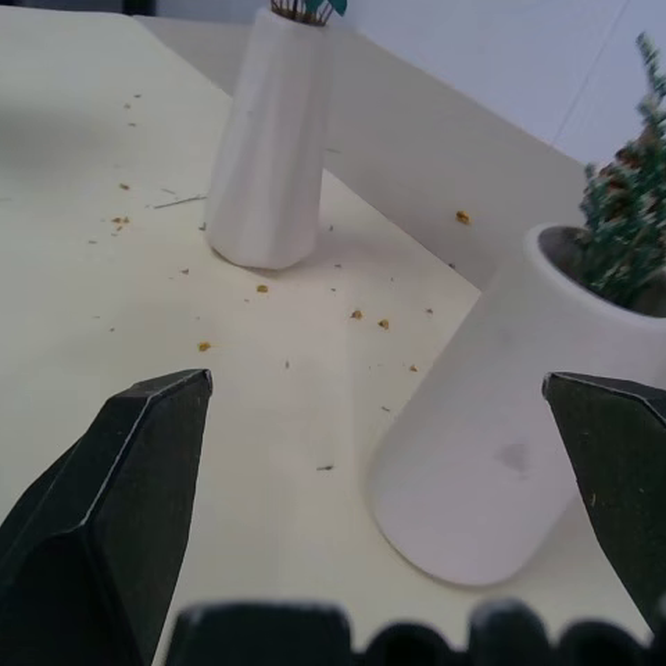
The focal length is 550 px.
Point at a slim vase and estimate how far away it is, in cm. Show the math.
Position in the image: (262, 211)
Edge pixels: (225, 135), (322, 144)
Size in pixels = √((322 − 225)² + (144 − 135)²) = 97 px
Real size ≈ 5.7 cm
Distance from the camera = focal length × real size / size in pixels = 550 × 5.7 / 97 = 32.3 cm
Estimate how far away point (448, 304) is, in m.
0.402
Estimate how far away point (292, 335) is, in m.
0.329
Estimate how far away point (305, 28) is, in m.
0.282
